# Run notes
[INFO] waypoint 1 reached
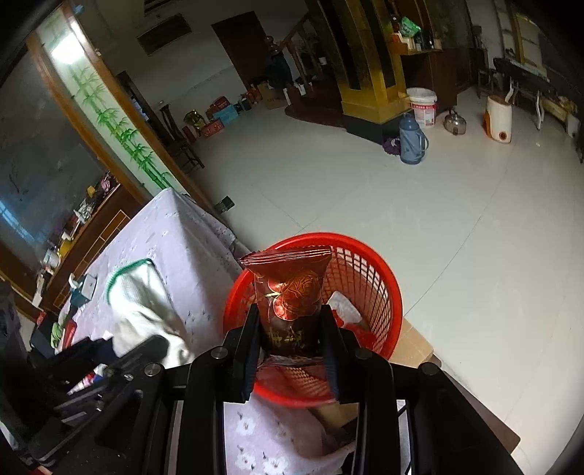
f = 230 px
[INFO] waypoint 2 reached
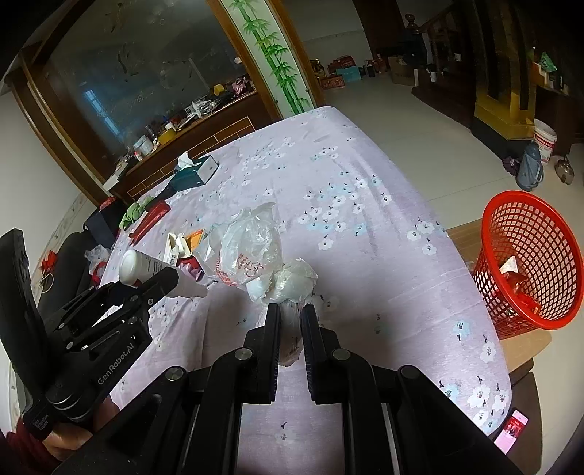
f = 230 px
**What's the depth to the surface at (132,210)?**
~26.4 in

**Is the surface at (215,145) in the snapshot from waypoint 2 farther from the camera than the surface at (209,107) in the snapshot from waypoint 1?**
no

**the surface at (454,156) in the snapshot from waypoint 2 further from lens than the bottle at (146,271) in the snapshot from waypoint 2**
yes

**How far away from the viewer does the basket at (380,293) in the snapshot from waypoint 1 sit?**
~10.0 in

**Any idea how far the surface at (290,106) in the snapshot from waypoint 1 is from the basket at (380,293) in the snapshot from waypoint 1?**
~128.6 in

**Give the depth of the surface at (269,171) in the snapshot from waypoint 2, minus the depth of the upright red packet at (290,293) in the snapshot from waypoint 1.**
15.4 in

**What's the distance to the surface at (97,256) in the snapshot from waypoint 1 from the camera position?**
~37.8 in

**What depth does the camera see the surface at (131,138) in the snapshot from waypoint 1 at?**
~35.6 in

